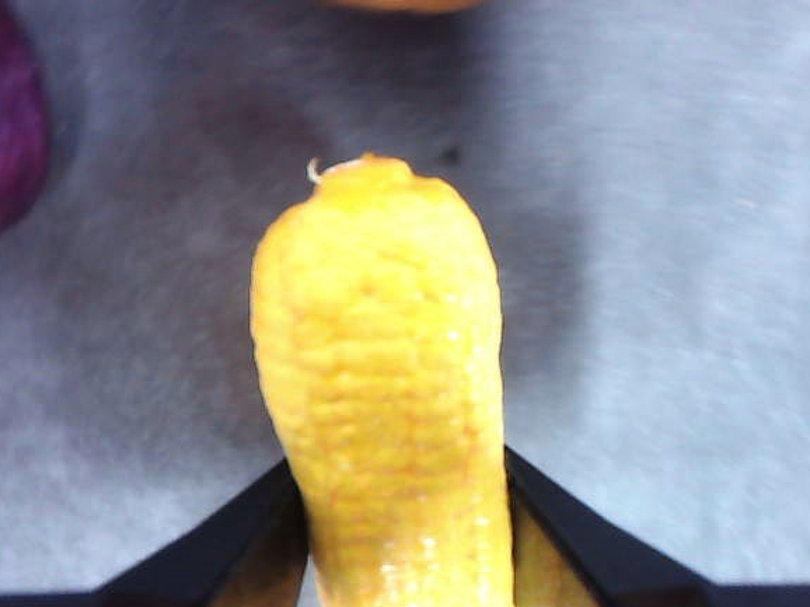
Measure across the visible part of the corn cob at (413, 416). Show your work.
Actual span ≈ 3.7 cm
Opposite edges: (274, 428), (502, 409)
Span in the image = √((502 - 274)² + (428 - 409)²) = 229 px
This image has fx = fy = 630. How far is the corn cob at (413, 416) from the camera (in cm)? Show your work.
Distance from the camera = focal length × actual span / span in the image = 630 × 3.7 / 229 = 10.2 cm
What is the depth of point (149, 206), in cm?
13.0
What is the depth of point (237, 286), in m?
0.136
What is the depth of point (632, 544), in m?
0.090
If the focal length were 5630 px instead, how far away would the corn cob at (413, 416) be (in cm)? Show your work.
Distance from the camera = focal length × actual span / span in the image = 5630 × 3.7 / 229 = 91.0 cm
